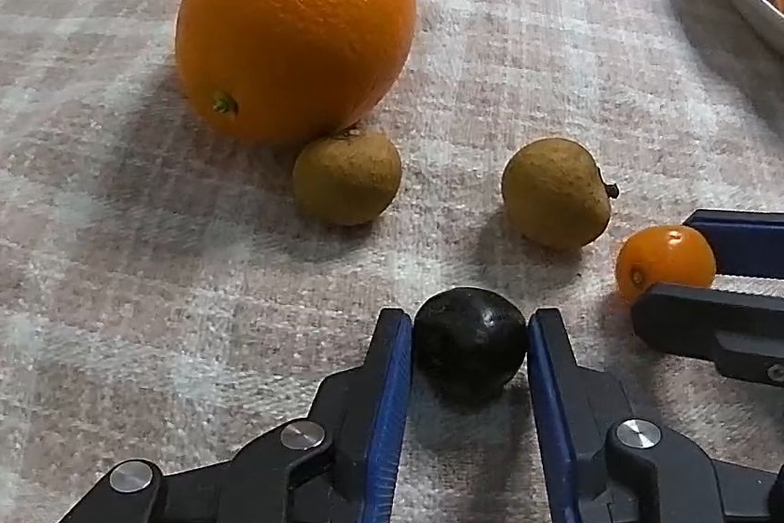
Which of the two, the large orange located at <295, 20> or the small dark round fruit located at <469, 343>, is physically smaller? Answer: the small dark round fruit
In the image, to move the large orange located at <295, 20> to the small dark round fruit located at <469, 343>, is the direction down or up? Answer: down
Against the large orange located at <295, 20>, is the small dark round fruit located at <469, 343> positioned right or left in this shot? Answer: right
